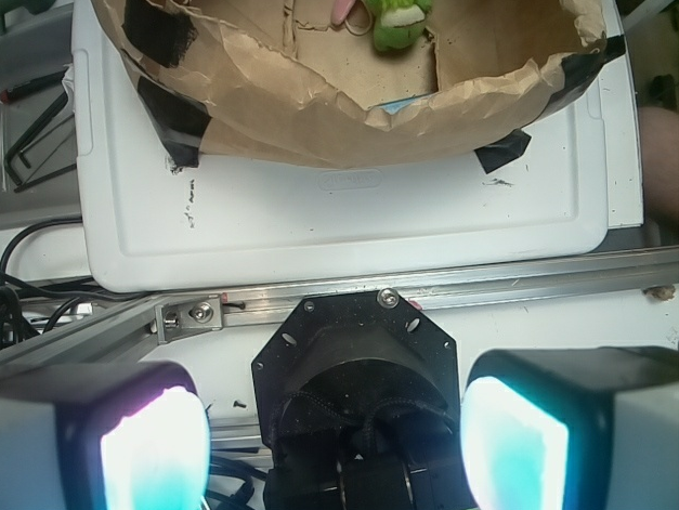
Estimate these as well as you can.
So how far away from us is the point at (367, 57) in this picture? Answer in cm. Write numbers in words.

twenty-seven centimetres

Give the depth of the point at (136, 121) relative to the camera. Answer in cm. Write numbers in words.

twenty-seven centimetres

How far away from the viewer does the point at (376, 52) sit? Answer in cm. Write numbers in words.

twenty-seven centimetres

